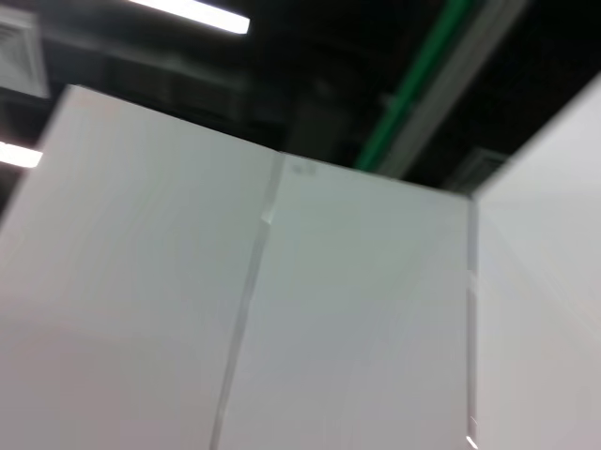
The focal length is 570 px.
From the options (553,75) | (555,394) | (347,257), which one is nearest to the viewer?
(555,394)

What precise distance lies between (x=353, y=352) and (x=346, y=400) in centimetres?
8.0

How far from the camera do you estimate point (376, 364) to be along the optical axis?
942mm

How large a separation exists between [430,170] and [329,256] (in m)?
2.50

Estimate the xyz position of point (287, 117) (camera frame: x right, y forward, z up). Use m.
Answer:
(-0.116, 3.465, 0.665)

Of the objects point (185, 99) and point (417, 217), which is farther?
point (185, 99)

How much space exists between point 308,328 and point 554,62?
2.19m

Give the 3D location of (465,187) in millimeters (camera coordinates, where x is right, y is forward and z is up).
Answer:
(935, 3369, 233)

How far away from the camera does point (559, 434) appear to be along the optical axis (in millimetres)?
770

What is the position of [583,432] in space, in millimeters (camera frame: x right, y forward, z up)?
(348, 721, -260)

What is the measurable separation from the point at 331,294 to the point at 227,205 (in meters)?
0.24

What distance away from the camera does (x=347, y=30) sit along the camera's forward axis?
9.418ft

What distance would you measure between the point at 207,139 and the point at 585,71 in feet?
7.24

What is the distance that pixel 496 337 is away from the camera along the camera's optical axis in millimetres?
974

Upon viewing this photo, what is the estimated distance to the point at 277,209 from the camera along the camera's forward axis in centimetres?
103.1

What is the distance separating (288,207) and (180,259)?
0.728ft

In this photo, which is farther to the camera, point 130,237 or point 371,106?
point 371,106

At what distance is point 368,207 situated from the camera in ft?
3.58

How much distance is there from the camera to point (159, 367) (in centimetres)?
85.2

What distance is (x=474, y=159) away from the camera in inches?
126.84

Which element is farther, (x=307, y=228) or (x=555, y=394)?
(x=307, y=228)

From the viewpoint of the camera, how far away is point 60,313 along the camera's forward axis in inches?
33.26

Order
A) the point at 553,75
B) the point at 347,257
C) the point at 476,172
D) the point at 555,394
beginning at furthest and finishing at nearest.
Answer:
the point at 476,172
the point at 553,75
the point at 347,257
the point at 555,394
